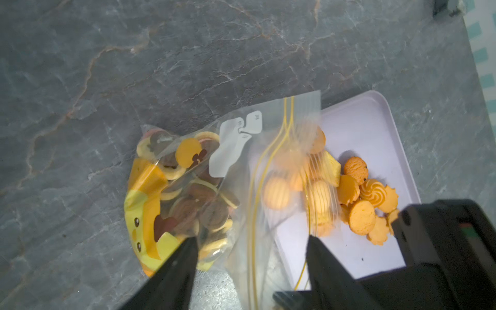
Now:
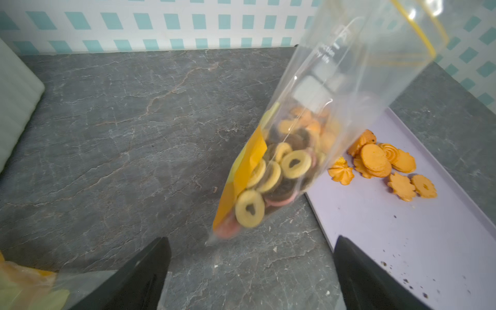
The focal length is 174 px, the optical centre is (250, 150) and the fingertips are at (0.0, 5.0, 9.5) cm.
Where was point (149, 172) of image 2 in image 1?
[73, 280]
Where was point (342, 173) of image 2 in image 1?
[324, 228]
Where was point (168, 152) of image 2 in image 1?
[94, 241]
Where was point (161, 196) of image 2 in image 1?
[102, 307]
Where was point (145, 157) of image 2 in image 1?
[57, 257]
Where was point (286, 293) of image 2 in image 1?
out of view
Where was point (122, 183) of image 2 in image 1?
[34, 306]
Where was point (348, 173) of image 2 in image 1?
[329, 227]
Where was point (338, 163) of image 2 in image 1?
[322, 219]
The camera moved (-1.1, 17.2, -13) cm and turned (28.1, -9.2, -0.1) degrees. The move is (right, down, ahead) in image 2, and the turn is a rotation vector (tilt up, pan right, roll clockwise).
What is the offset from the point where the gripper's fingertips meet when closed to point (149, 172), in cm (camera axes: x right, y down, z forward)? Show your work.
Same point in image 1: (73, 280)
Lens distortion: small
With the camera's turn undone = (73, 280) rotated by (-28.1, 9.2, 0.1) degrees = (23, 450)
Parallax in y = 450 - 172 = 278 px
Pixels from centre = 450 - 150 = 300 px
Depth = (focal length * move down - pixels from centre * move ahead) / parallax = (174 * 17.2 - 300 * (-13)) / 278 = (2992.8 - (-3900)) / 278 = 6892.8 / 278 = 24.8 cm
Right of the camera = (x - centre x) * depth / focal length = (149 - 250) * 24.8 / 174 = -14.4 cm
Down from the camera = (y - centre y) * depth / focal length = (172 - 150) * 24.8 / 174 = 3.1 cm
From the fingertips = (right, down, depth) - fingertips = (-14.4, 3.1, 24.8) - (0.0, 5.0, 9.5) = (-14.4, -1.9, 15.3) cm
If I closed now, would that point be between the fingertips? no
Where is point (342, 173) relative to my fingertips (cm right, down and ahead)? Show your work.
Same point in image 1: (324, 228)
Lens distortion: small
With the camera's turn undone = (324, 228) rotated by (-28.1, 9.2, 0.1) degrees = (413, 399)
Parallax in y = 399 - 173 = 226 px
Pixels from centre = 399 - 150 = 249 px
Depth = (focal length * move down - pixels from centre * move ahead) / parallax = (174 * 17.2 - 249 * (-13)) / 226 = (2992.8 - (-3237)) / 226 = 6229.8 / 226 = 27.6 cm
Right of the camera ~ 14.7 cm
Down from the camera ~ 3.5 cm
From the fingertips = (right, down, depth) - fingertips = (14.7, 3.5, 27.6) - (0.0, 5.0, 9.5) = (14.7, -1.5, 18.1) cm
If I closed now, would that point be between the fingertips? no
